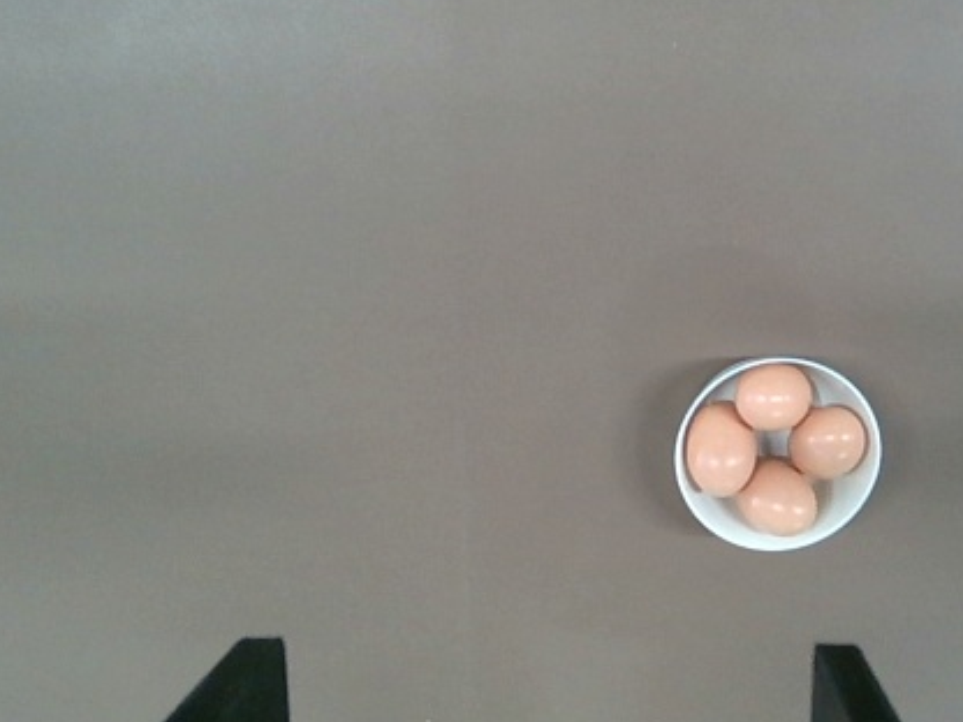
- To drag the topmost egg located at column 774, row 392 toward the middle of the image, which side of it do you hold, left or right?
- left
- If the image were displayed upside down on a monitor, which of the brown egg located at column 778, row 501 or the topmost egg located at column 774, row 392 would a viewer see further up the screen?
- the brown egg
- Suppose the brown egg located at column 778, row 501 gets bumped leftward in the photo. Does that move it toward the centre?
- yes
